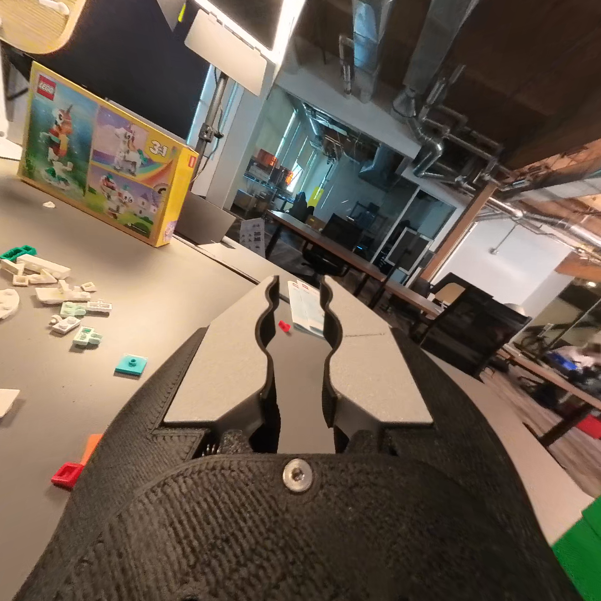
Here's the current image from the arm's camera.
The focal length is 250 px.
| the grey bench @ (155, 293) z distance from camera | 27.1 centimetres |
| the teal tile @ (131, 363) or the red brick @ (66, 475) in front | the red brick |
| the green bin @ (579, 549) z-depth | 19.5 centimetres |
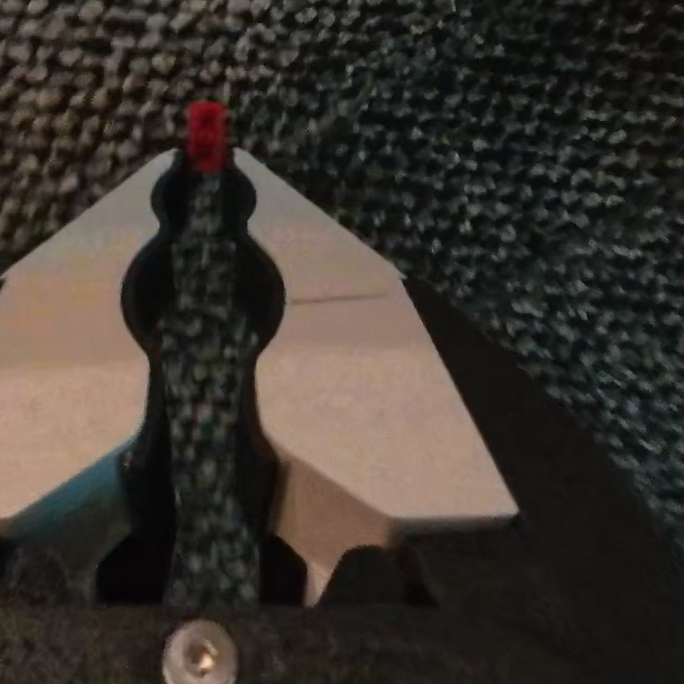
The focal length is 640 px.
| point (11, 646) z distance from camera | 5.2 centimetres |
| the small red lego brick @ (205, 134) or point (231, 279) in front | the small red lego brick @ (205, 134) |
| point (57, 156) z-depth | 15.8 centimetres |
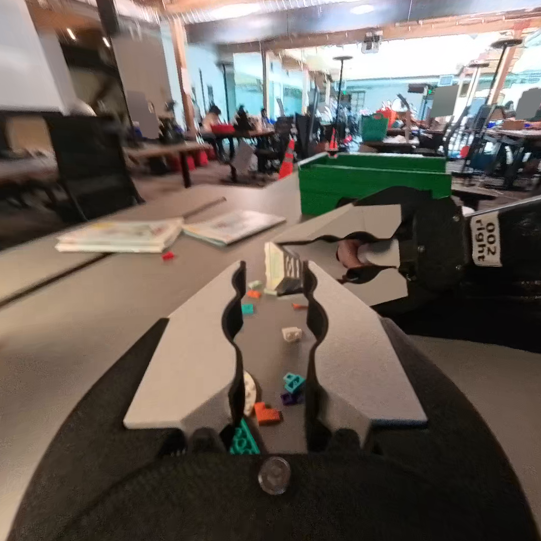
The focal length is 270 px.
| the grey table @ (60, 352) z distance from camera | 25.3 centimetres |
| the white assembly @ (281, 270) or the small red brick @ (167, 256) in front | the white assembly |
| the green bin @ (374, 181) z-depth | 51.6 centimetres |
